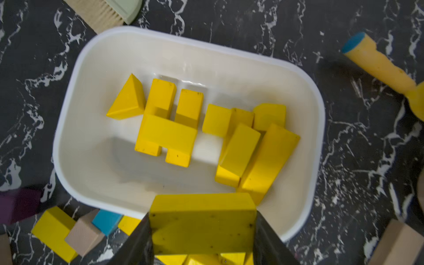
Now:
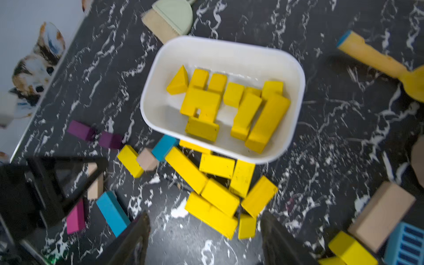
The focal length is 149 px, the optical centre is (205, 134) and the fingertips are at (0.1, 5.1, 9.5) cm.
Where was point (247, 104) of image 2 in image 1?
[239, 144]
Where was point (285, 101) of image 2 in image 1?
[293, 136]
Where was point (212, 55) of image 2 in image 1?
[179, 61]
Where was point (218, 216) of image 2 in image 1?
out of view
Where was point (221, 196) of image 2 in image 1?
out of view
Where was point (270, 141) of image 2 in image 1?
[272, 189]
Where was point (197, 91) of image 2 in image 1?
[159, 121]
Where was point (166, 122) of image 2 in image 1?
[114, 168]
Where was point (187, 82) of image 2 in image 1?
[142, 100]
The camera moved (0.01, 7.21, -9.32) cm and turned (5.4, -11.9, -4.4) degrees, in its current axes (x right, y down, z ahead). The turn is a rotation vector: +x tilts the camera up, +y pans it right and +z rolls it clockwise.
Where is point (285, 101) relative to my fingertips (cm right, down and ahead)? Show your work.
Same point in image 1: (293, 136)
Lens distortion: small
With the camera's turn undone = (293, 136) rotated by (-5.4, 11.9, 4.4) degrees = (341, 161)
Shift in y = 161 - 101 = 60 px
Pixels from centre = 161 - 134 = 27 px
Depth = (focal length * move down - pixels from centre * move ahead) / shift = (149 * 7.21 - 27 * (-9.32)) / 60 = (1074.29 - (-251.64)) / 60 = 1325.93 / 60 = 22.1 cm
Right of the camera: about 12.0 cm
Down from the camera: about -4.5 cm
Offset = (right, down, depth) - fingertips = (12.0, -4.5, 22.1) - (0.1, 5.1, 9.5) = (11.9, -9.6, 12.6) cm
Between the fingers? no
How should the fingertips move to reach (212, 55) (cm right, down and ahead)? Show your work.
Same point in image 1: (179, 61)
Lens distortion: small, but non-square pixels can throw off triangulation
Depth by eye: about 27.4 cm
Right of the camera: about 1.2 cm
Down from the camera: about -13.6 cm
Offset = (right, down, depth) - fingertips = (1.2, -13.6, 27.4) - (0.1, 5.1, 9.5) = (1.1, -18.7, 17.9) cm
Between the fingers? no
